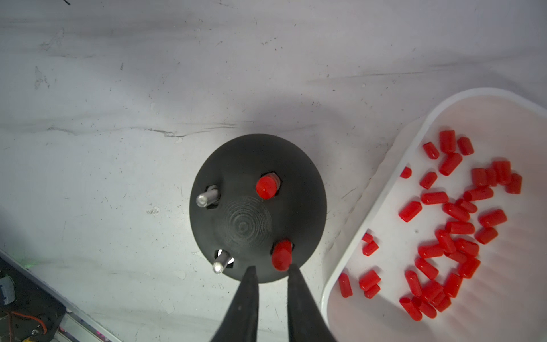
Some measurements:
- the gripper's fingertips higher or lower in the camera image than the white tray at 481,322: higher
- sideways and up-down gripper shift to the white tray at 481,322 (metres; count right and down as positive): (0.204, 0.121)
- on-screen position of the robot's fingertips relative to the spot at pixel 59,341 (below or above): above
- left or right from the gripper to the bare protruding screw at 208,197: left
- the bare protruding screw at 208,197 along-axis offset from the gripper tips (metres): 0.034
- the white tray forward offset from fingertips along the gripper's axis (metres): 0.043
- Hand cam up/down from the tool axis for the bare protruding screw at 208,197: up
